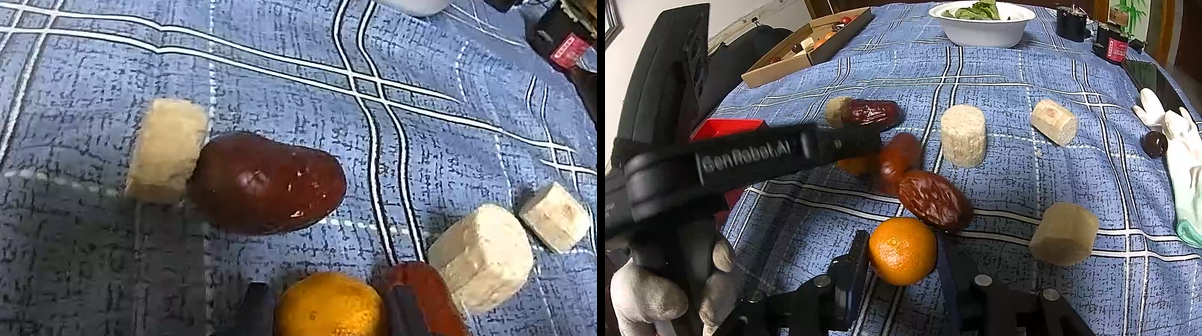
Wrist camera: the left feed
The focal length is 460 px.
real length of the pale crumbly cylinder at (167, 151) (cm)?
3
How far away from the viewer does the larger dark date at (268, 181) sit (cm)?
13
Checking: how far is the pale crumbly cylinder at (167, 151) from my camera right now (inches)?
5
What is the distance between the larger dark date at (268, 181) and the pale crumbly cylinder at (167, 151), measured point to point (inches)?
1
